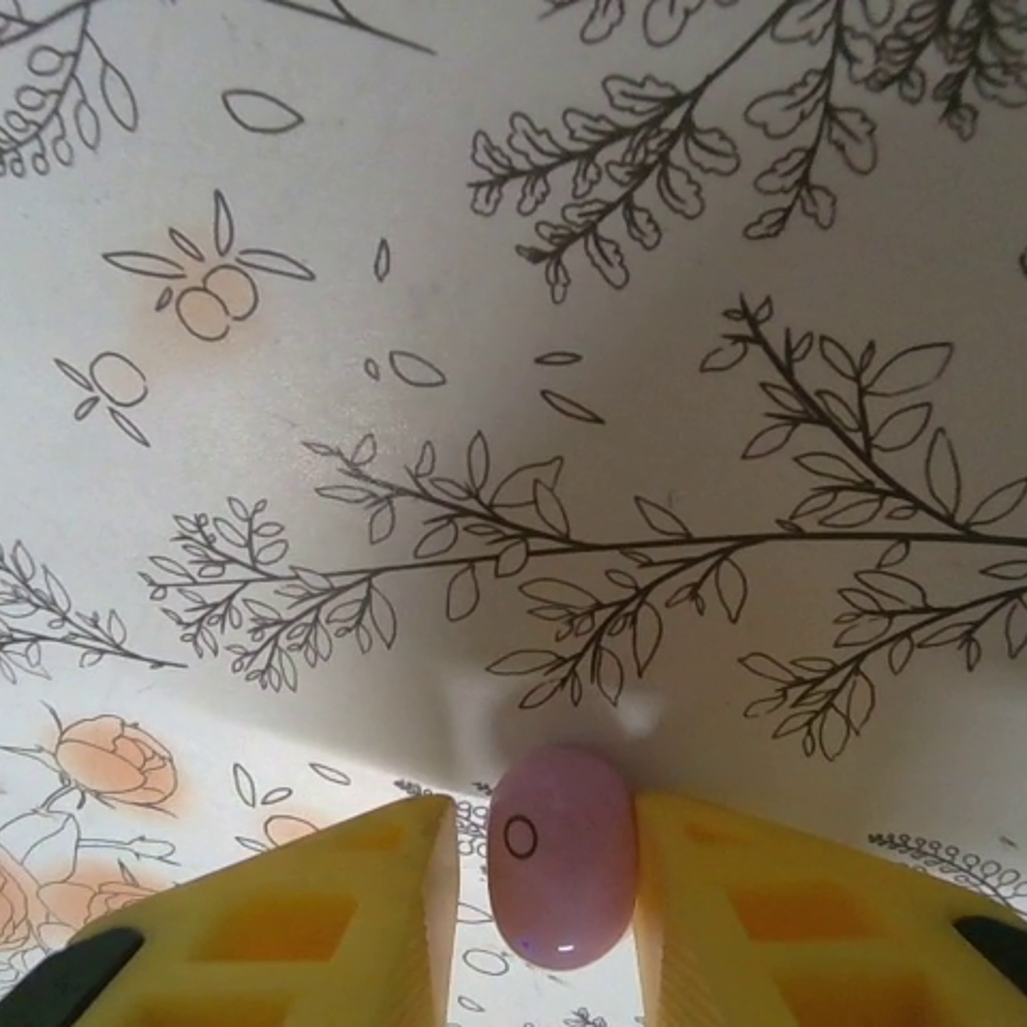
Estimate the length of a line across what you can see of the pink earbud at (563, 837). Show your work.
Actual size ≈ 2.4 cm
Opposite edges: (563, 747), (563, 970)
Size in pixels = 970 − 747 = 223 px
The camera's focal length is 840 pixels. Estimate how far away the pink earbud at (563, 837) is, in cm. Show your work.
Distance from the camera = focal length × actual size ÷ size in pixels = 840 × 2.4 ÷ 223 = 9.0 cm
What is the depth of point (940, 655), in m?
0.08
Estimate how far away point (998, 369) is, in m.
0.06
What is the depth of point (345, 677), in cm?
9.4
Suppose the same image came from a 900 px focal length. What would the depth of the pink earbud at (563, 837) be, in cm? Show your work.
Distance from the camera = focal length × actual size ÷ size in pixels = 900 × 2.4 ÷ 223 = 9.7 cm
